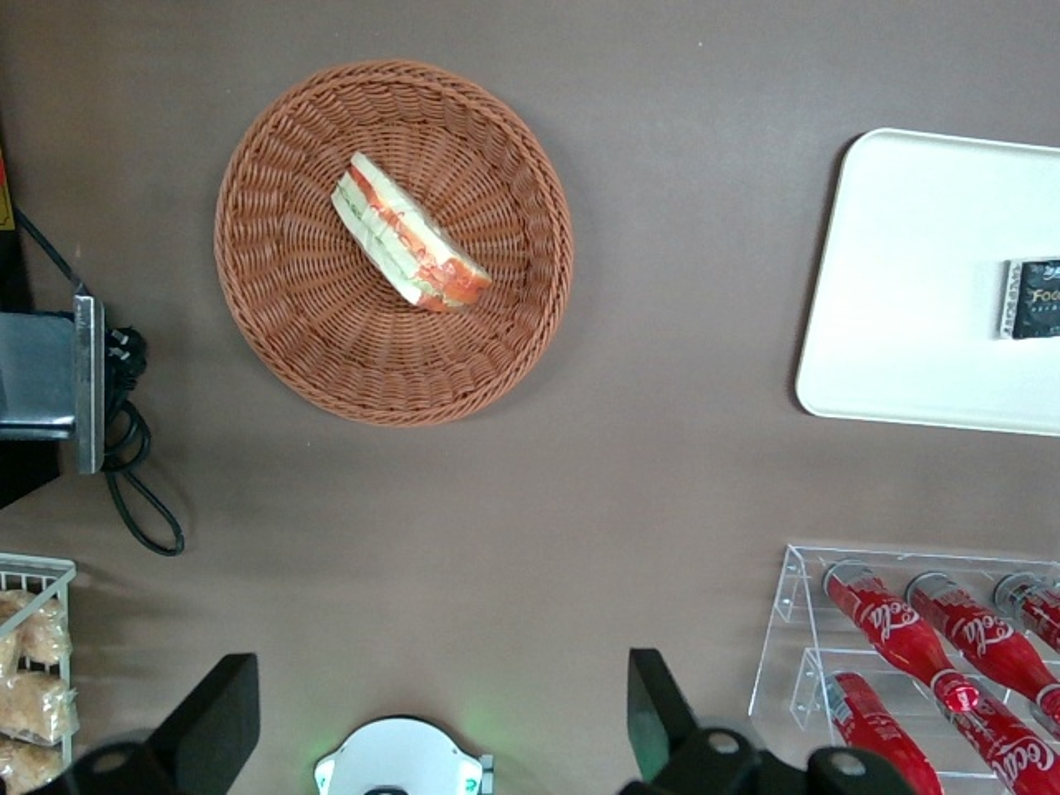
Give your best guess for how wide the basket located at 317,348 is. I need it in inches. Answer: 11.3
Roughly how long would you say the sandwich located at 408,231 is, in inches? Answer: 5.8
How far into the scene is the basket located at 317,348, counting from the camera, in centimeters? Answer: 56.4
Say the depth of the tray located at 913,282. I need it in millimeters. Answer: 606
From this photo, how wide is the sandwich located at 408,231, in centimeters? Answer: 5.9
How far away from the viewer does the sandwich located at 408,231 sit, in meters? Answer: 0.517
